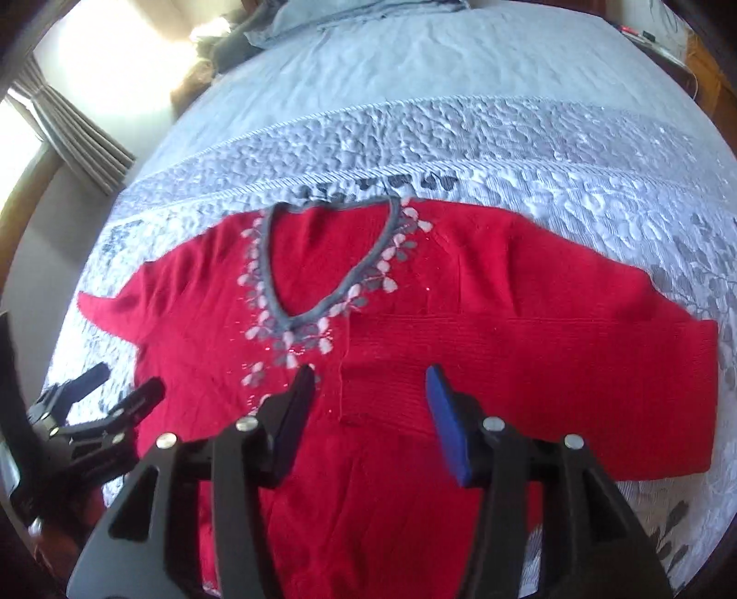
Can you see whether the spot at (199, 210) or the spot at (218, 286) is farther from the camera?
spot at (199, 210)
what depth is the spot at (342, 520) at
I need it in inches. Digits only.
6.1
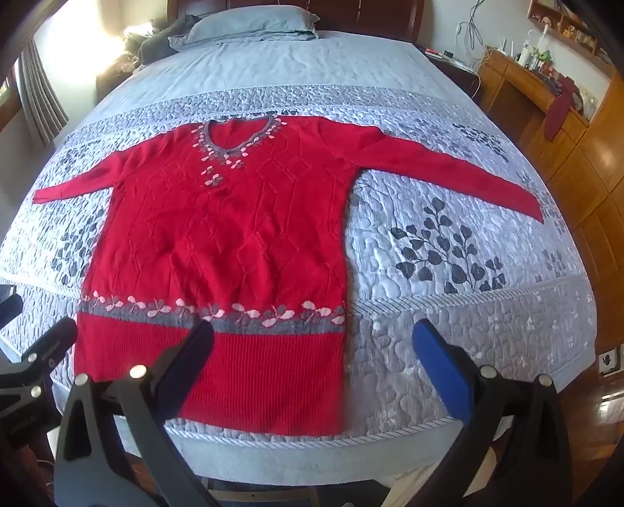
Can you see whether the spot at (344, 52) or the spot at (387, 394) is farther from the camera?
spot at (344, 52)
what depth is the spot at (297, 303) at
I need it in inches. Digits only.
10.0
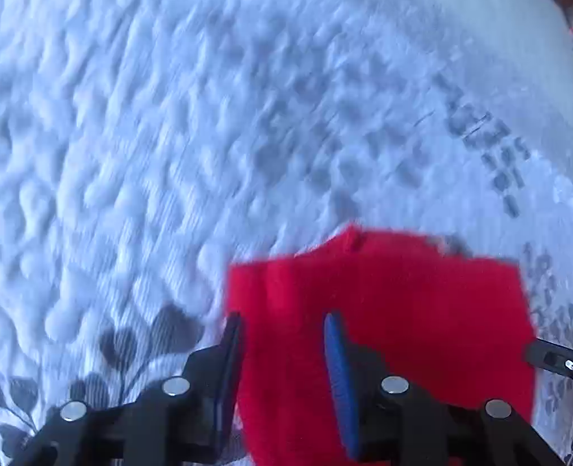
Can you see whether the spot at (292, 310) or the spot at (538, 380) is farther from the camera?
spot at (538, 380)
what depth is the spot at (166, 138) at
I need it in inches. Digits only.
7.0
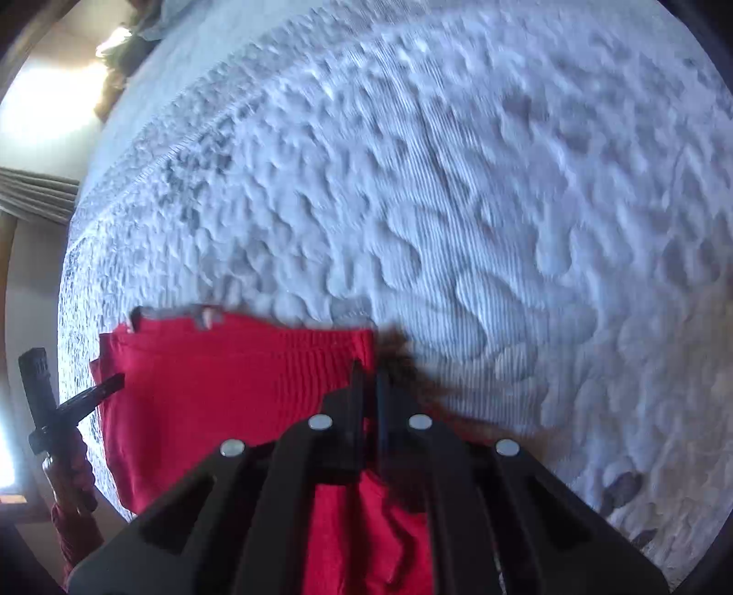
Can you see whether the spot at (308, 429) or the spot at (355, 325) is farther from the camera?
spot at (355, 325)
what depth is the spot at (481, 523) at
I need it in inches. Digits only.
1.6
